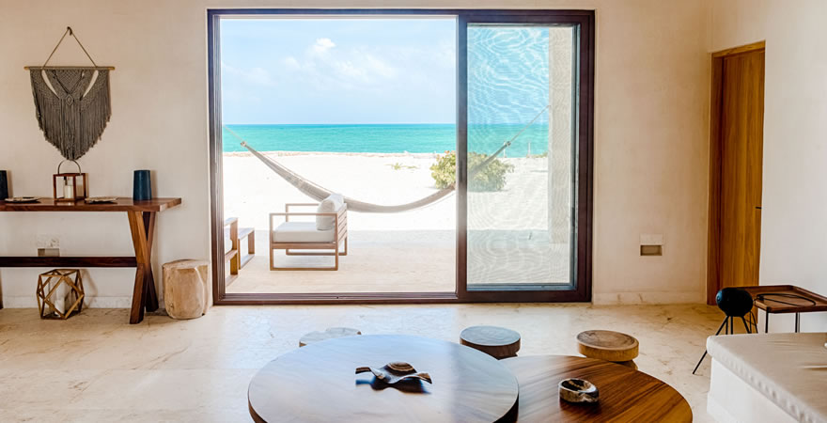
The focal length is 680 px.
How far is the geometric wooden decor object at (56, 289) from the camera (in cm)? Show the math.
Edge pixels: (60, 268), (60, 319)
True size ≈ 29.9 cm
Size in the image = 319 − 268 = 51 px
Distance = focal length × true size ÷ size in the image = 680 × 29.9 ÷ 51 = 398.7 cm
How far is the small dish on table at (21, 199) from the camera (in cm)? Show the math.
Edge pixels: (5, 200), (39, 200)
True size ≈ 19.0 cm
Size in the image = 39 − 5 = 34 px
Distance = focal length × true size ÷ size in the image = 680 × 19.0 ÷ 34 = 380.0 cm
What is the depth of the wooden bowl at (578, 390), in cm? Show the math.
Edge pixels: (558, 390), (599, 391)
True size ≈ 11.2 cm
Size in the image = √((599 − 558)² + (391 − 390)²) = 41 px
Distance = focal length × true size ÷ size in the image = 680 × 11.2 ÷ 41 = 185.8 cm
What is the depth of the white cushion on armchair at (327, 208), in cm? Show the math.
Edge pixels: (340, 194), (317, 230)
True size ≈ 33.9 cm
Size in the image = √((340 − 317)² + (230 − 194)²) = 43 px
Distance = focal length × true size ÷ size in the image = 680 × 33.9 ÷ 43 = 536.1 cm
